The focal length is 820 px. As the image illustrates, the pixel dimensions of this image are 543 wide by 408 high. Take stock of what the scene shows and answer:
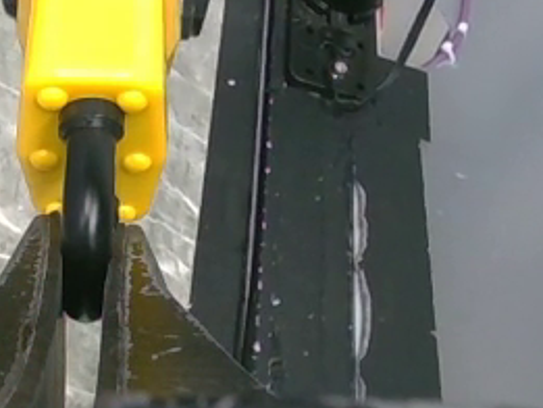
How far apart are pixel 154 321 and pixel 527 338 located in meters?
0.492

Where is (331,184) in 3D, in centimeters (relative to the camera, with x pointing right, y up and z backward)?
(3.8, 1.4, -55.2)

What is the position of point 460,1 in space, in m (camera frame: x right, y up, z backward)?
(0.154, 0.169, -0.698)

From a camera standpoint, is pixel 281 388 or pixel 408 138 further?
pixel 408 138

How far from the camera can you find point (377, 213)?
0.553 metres

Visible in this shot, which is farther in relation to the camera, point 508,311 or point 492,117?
point 492,117

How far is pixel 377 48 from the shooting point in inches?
24.65

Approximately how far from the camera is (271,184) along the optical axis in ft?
1.752

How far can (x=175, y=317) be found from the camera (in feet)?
0.326

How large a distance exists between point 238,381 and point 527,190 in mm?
567

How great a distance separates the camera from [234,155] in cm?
54.0

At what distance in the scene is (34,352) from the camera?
0.086m

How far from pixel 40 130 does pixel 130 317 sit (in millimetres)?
45

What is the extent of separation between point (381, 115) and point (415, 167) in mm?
45

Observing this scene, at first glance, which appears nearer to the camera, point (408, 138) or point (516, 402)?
point (516, 402)

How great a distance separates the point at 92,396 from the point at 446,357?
1.535 feet

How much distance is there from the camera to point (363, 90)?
0.597 metres

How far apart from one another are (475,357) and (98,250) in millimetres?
441

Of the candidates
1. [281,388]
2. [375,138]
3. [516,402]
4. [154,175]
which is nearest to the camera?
[154,175]

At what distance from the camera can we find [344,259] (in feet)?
1.726

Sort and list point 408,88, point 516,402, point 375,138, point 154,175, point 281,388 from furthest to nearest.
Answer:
point 408,88, point 375,138, point 516,402, point 281,388, point 154,175

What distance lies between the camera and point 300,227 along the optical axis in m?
0.526

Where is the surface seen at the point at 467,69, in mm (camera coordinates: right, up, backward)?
(149, 105, -660)
